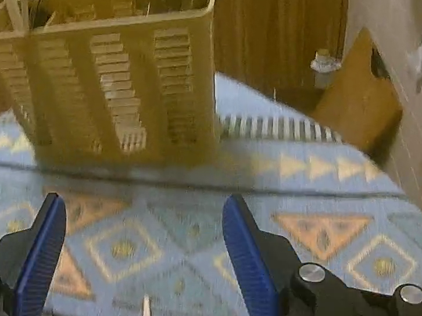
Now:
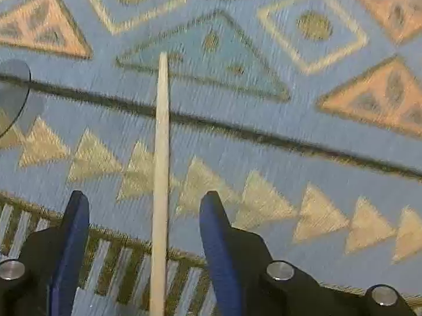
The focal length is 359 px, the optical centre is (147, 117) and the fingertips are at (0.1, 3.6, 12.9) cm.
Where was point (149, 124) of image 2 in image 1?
out of view
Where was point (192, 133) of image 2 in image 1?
out of view
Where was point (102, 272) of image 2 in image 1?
out of view
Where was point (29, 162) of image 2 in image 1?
out of view
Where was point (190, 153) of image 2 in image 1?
out of view
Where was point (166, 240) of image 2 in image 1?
out of view
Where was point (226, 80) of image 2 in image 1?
[191, 312]
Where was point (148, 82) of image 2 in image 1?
out of view
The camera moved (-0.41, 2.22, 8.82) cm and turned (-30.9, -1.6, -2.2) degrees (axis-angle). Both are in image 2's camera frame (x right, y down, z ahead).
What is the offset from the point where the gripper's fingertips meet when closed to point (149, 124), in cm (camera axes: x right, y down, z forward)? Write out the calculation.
Same point in image 1: out of view, so can't triangulate
Depth ≈ 17.3 cm
Right of the camera = (x - centre x) × depth / focal length = (149 - 147) × 17.3 / 359 = 0.1 cm
Down from the camera = (y - centre y) × depth / focal length = (124 - 117) × 17.3 / 359 = 0.3 cm
From the fingertips = (right, down, depth) - fingertips = (0.1, 0.3, 17.3) - (0.1, 3.6, 12.9) = (0.0, -3.3, 4.4) cm
If I closed now, would that point be between the fingertips? no
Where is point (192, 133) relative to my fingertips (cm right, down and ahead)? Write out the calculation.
Same point in image 1: out of view, so can't triangulate
Depth ≈ 16.8 cm
Right of the camera = (x - centre x) × depth / focal length = (192 - 147) × 16.8 / 359 = 2.1 cm
Down from the camera = (y - centre y) × depth / focal length = (133 - 117) × 16.8 / 359 = 0.7 cm
From the fingertips = (right, down, depth) - fingertips = (2.1, 0.7, 16.8) - (0.1, 3.6, 12.9) = (2.0, -2.9, 3.9) cm
If I closed now, would that point be between the fingertips? no
